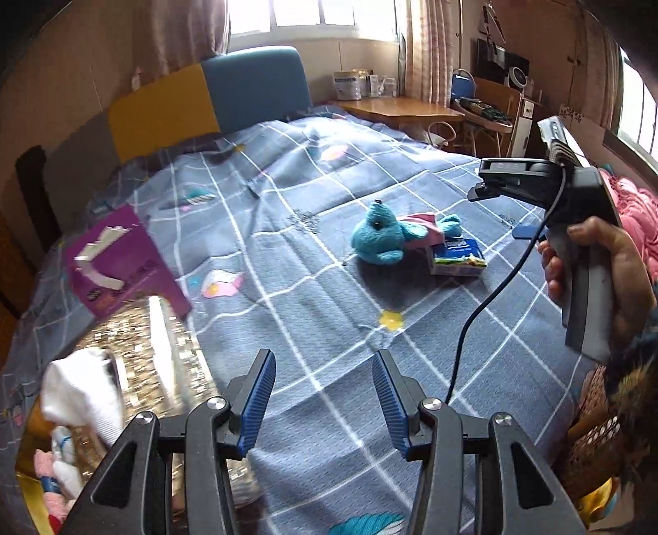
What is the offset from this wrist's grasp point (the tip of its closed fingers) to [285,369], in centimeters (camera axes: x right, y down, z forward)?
(-3.6, 4.5, 10.5)

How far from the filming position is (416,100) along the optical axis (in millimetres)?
1076

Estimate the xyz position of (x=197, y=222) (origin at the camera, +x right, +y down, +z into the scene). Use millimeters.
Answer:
(-241, -123, 432)

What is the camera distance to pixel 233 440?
2.53 inches

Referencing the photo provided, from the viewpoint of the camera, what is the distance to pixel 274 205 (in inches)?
16.07

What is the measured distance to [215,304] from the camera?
0.945 feet

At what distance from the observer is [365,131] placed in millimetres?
650

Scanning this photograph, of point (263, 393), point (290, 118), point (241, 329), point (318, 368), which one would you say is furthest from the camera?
point (290, 118)

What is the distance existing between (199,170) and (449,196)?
24.02 inches

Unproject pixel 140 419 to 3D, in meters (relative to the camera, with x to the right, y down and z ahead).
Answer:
(-0.062, 0.045, 0.060)

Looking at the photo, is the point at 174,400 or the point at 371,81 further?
the point at 371,81

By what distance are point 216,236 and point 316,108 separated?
80.4 cm

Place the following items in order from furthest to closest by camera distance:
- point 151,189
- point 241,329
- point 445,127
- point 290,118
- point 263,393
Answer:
point 445,127 > point 290,118 > point 151,189 > point 241,329 > point 263,393

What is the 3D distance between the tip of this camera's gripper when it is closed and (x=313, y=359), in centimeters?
11.7

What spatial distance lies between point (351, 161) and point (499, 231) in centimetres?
32.2

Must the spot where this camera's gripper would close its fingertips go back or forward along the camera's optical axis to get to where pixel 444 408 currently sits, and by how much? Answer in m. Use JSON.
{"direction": "back", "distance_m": 0.059}

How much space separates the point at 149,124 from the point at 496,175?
972 mm

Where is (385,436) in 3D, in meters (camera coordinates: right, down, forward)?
(0.053, 0.126, 0.183)

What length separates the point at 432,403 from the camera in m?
0.074

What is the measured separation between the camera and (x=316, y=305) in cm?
28.3

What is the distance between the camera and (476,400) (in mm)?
192

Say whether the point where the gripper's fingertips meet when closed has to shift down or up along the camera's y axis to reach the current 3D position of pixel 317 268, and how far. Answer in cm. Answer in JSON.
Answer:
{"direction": "up", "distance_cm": 5.7}

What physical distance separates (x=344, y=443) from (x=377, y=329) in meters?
0.120

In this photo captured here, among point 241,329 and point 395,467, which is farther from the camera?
point 241,329

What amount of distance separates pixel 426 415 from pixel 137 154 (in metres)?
1.003

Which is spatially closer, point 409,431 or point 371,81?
point 409,431

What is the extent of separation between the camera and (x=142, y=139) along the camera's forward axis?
0.594 meters
